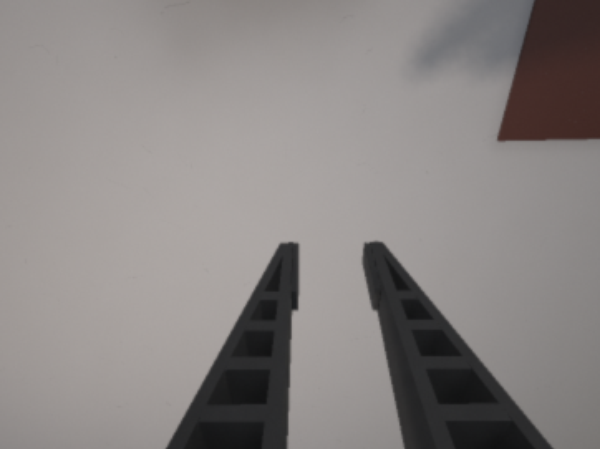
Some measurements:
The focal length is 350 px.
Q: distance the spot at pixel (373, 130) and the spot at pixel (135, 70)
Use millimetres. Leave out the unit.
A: 142
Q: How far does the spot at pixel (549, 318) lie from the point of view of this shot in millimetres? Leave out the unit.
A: 289
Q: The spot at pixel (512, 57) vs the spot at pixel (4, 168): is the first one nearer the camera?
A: Yes
